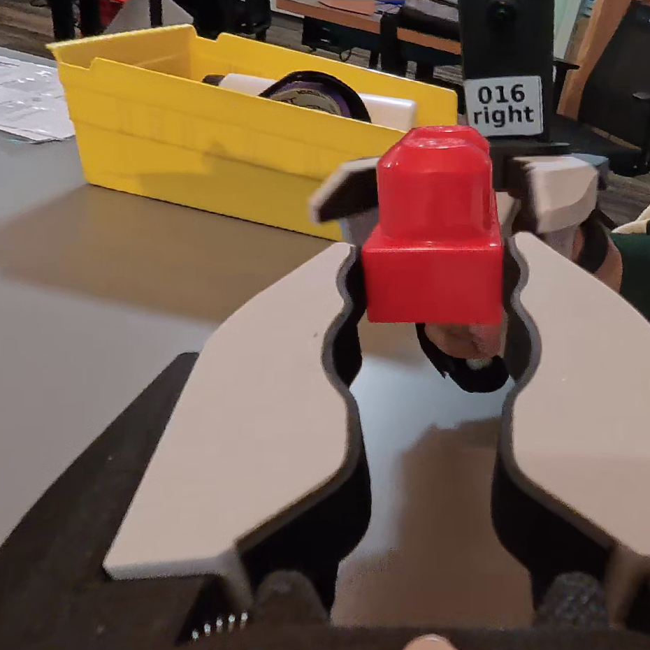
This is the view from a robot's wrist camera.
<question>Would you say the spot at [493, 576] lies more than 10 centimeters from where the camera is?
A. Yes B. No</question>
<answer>A. Yes</answer>
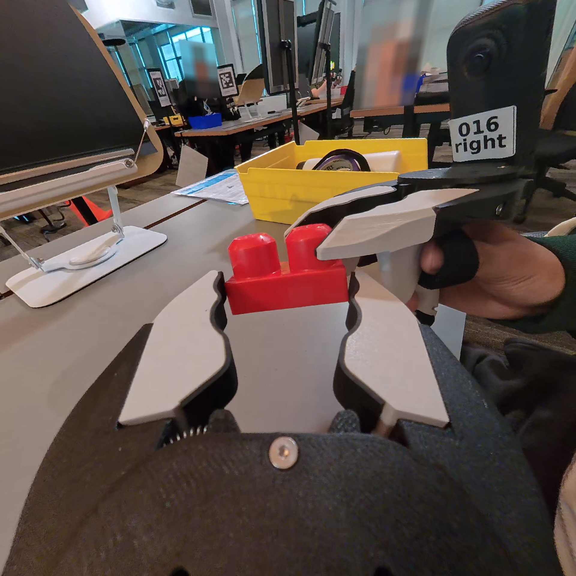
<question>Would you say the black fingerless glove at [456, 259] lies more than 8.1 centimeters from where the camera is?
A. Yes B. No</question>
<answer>A. Yes</answer>
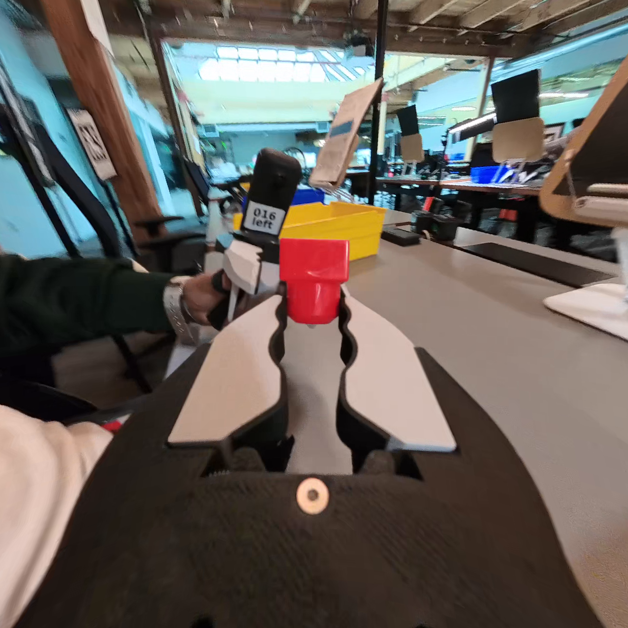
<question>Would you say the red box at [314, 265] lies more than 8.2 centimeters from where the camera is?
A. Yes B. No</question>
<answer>A. Yes</answer>
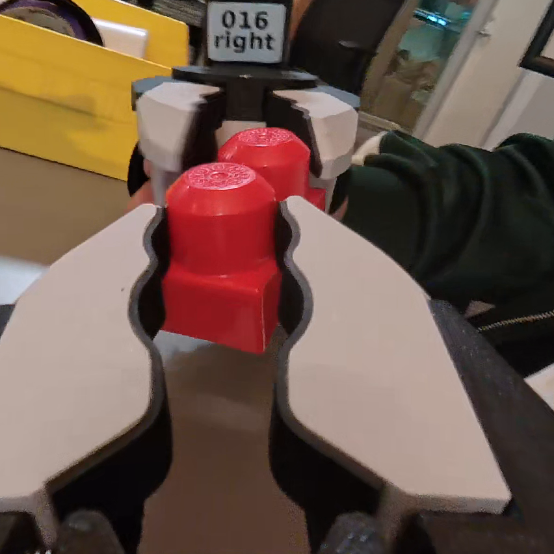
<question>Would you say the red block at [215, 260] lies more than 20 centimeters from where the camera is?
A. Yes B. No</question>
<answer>B. No</answer>
